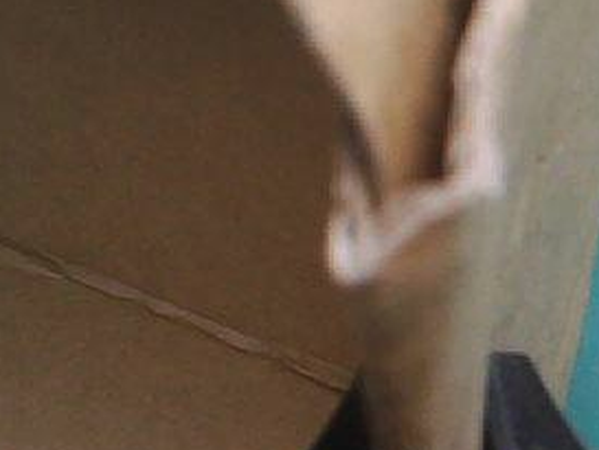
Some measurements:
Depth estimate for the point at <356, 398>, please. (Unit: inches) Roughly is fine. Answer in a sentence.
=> It's roughly 4 inches from the lens.
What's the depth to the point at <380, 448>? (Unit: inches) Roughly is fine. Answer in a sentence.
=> That's 4 inches.
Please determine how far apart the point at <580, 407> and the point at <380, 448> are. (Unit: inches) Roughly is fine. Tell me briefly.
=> Best guess: 6 inches.
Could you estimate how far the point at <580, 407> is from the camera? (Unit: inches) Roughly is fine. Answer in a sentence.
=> The camera is 10 inches from the point at <580, 407>.
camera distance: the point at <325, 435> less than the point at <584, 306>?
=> yes
